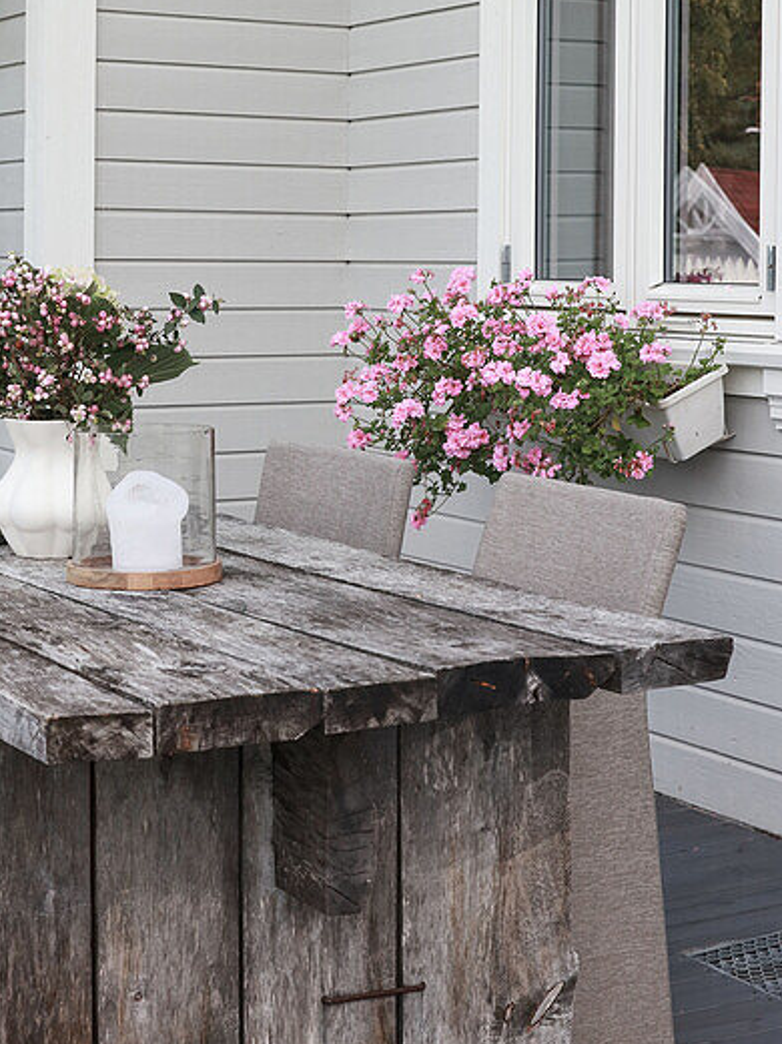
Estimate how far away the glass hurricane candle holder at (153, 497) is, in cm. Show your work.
Edge pixels: (146, 425), (146, 590)
Actual size ≈ 22.6 cm
Size in pixels = 590 − 425 = 165 px
Focal length ≈ 1920 px
Depth = focal length × actual size ÷ size in pixels = 1920 × 22.6 ÷ 165 = 263.0 cm
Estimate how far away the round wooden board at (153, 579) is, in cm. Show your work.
Edge pixels: (66, 577), (222, 574)
Actual size ≈ 21.3 cm
Size in pixels = √((222 − 66)² + (577 − 574)²) = 156 px
Depth = focal length × actual size ÷ size in pixels = 1920 × 21.3 ÷ 156 = 262.2 cm
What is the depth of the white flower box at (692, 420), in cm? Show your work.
Edge pixels: (724, 365), (655, 452)
Actual size ≈ 22.3 cm
Size in pixels = √((724 − 655)² + (452 − 365)²) = 111 px
Depth = focal length × actual size ÷ size in pixels = 1920 × 22.3 ÷ 111 = 385.7 cm
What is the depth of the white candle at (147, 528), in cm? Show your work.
Edge pixels: (146, 470), (146, 574)
Actual size ≈ 14.2 cm
Size in pixels = 574 − 470 = 104 px
Depth = focal length × actual size ÷ size in pixels = 1920 × 14.2 ÷ 104 = 262.2 cm
